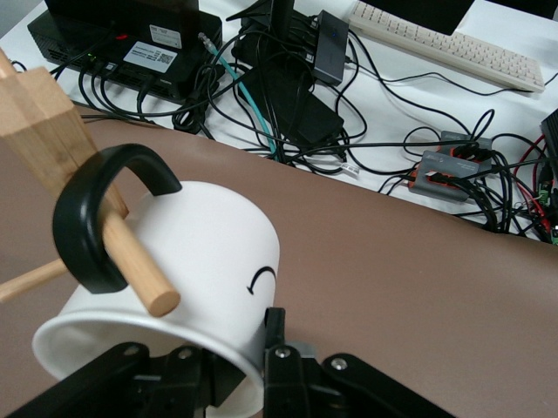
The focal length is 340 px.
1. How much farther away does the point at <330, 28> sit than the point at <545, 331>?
18.7 cm
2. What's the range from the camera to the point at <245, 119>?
56.7 cm
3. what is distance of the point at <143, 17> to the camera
51.8 cm
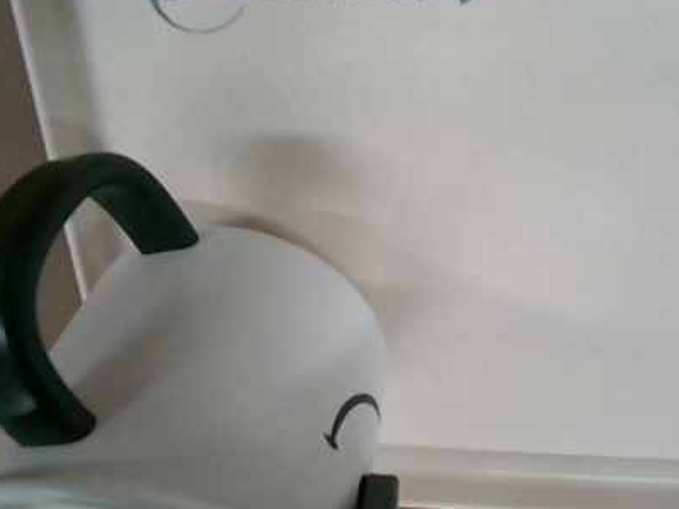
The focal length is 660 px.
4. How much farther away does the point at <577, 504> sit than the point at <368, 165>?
4.2 cm
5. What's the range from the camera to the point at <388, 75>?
17.3 cm
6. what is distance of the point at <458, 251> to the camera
19.4 cm
